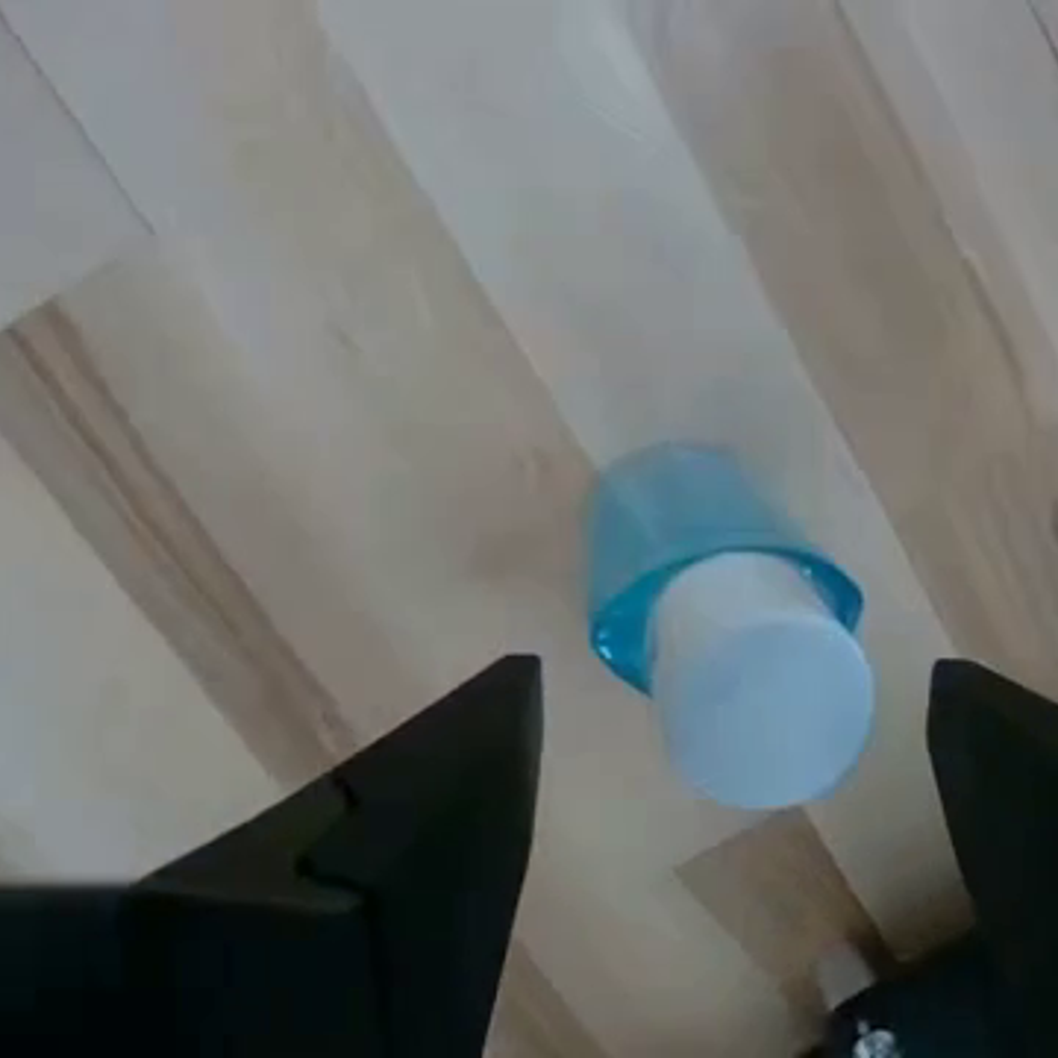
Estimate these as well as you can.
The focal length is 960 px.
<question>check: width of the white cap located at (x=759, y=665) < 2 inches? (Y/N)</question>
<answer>Y</answer>
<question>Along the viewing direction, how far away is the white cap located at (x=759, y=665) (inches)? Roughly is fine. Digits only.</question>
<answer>4</answer>
